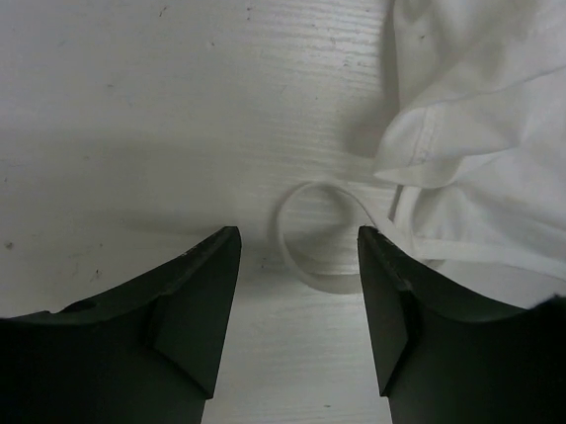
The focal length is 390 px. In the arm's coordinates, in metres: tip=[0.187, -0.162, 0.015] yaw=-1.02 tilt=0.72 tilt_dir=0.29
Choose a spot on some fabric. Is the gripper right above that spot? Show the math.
Fabric: pixel (506, 146)
Where the gripper would land: (292, 228)
Gap right in the image ≈ 0.070 m
Gap up in the image ≈ 0.034 m
Image right, in the arm's axes = (cos(yaw), sin(yaw)) = (cos(-1.02), sin(-1.02)) = (0.523, -0.852)
Image up, in the arm's axes = (-sin(yaw), cos(yaw)) = (0.852, 0.523)
Move = gap right × image right + gap up × image up = 0.070 × (0.523, -0.852) + 0.034 × (0.852, 0.523) = (0.066, -0.042) m
Goal = tip + move = (0.187, -0.162) + (0.066, -0.042) = (0.253, -0.204) m
Distance to move = √(0.066² + (-0.042)²) = 0.078 m
Lined up (within 0.02 m)? 0.078 ≥ 0.02, so no
